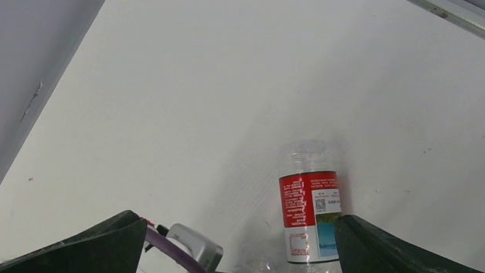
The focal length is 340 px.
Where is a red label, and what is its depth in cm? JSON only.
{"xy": [298, 185], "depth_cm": 34.0}
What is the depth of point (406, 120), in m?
0.36
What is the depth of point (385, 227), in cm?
36.0
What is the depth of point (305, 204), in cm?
33.4
